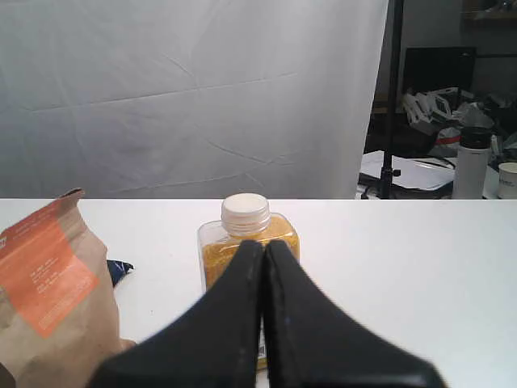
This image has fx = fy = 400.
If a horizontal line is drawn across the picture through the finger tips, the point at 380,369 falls below it.
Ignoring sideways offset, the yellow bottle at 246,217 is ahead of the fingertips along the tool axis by 7.5 in.
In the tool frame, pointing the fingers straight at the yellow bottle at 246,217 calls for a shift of 0.3 in to the left and 2.8 in down.
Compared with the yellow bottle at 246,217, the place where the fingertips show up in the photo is lower.
